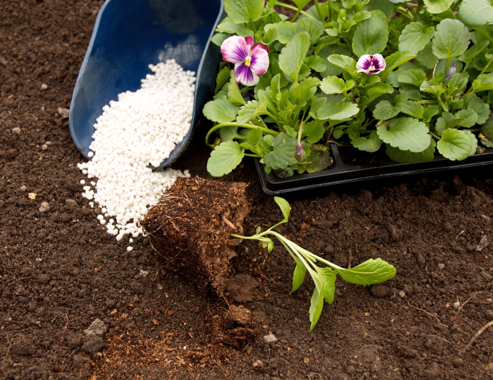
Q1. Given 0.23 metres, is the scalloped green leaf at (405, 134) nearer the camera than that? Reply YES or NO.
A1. NO

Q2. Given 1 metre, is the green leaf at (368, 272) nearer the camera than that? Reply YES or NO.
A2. YES

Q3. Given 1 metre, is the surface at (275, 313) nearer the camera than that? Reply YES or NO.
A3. YES

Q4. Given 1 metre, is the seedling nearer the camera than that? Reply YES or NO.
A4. YES

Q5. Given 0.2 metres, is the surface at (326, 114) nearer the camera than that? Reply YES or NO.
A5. NO

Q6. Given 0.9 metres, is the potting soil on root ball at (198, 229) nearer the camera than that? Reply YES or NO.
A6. YES

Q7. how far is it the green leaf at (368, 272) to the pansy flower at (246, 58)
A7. I get 0.214 metres.

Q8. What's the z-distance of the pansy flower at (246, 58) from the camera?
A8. Approximately 0.525 metres.

